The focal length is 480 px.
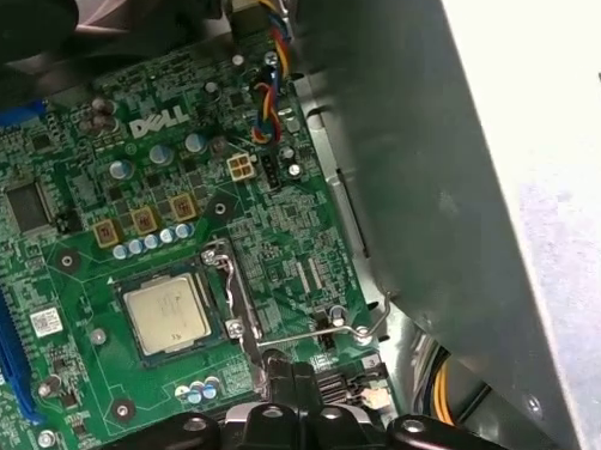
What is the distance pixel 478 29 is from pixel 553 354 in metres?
0.05

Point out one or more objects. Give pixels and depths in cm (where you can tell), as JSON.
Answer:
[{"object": "grey power-supply box", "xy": [510, 150], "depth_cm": 7.8}, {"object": "green motherboard", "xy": [80, 235], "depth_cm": 21.4}, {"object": "thin wire lever", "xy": [319, 333]}]

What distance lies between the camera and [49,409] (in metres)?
0.22

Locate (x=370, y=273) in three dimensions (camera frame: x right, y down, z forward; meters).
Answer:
(0.033, 0.023, 0.232)

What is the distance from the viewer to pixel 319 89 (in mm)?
210

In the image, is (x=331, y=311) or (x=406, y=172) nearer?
(x=406, y=172)

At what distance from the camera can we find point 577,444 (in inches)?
3.24

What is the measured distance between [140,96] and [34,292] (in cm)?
10.5

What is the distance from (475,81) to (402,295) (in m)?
0.12

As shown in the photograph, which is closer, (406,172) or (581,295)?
(581,295)

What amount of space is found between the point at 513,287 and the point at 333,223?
0.14 m

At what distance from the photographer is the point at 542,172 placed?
0.258 ft

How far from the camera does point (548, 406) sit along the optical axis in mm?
88

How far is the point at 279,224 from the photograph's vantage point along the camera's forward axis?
0.22 m

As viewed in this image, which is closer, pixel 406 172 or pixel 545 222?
pixel 545 222

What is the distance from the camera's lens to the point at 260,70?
0.706ft

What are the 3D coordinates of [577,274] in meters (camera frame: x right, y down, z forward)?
(0.045, 0.008, 0.080)

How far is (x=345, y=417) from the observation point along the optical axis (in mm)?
112
